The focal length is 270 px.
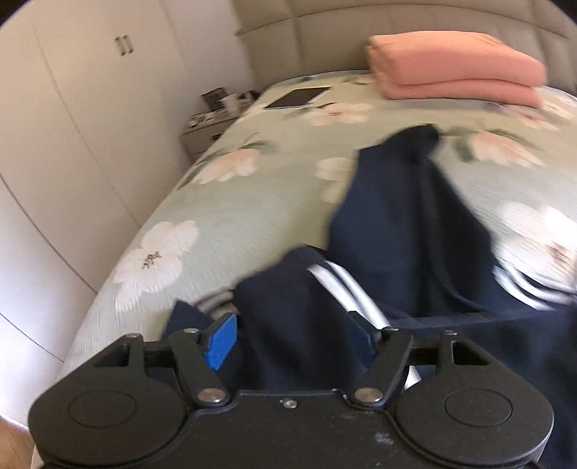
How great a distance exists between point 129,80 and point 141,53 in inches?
8.64

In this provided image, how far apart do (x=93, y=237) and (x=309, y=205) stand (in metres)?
1.05

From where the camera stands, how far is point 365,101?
676mm

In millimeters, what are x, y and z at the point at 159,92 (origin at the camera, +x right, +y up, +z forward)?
(-770, 924, 1207)

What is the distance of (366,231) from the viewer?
0.880 feet

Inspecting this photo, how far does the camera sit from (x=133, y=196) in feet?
3.75

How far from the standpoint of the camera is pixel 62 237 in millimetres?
773

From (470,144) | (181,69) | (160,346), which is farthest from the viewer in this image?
(181,69)

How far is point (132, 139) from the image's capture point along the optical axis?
42.91 inches

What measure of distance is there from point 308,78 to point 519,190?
1.04 m

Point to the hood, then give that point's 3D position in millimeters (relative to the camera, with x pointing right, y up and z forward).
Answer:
(403,202), at (129, 58, 288)

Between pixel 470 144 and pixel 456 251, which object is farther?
pixel 470 144

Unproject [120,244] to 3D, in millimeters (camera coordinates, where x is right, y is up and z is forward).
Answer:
(-815, 37, 1088)

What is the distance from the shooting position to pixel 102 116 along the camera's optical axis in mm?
888

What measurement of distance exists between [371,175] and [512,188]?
0.785ft

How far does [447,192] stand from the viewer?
27.6cm

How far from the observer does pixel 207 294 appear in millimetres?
306

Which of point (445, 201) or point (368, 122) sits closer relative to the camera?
point (445, 201)
